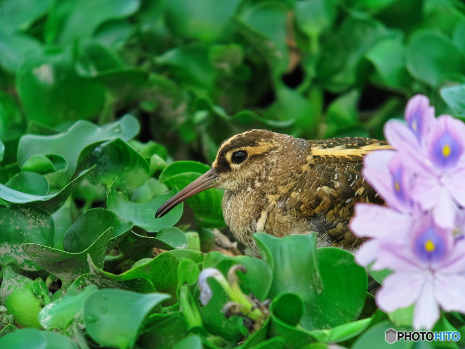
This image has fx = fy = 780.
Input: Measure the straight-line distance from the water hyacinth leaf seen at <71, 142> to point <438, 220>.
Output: 29.0 cm
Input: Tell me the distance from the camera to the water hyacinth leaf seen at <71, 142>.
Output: 55.8 cm
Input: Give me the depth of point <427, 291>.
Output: 37.3 cm
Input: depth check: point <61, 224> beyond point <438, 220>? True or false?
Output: True
